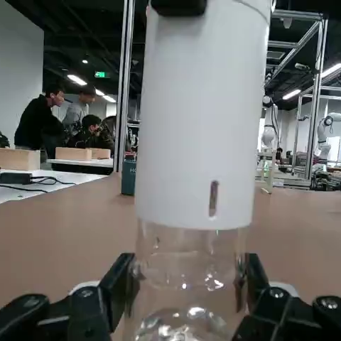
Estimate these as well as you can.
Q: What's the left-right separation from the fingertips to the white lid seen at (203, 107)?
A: Around 8 millimeters to the right.
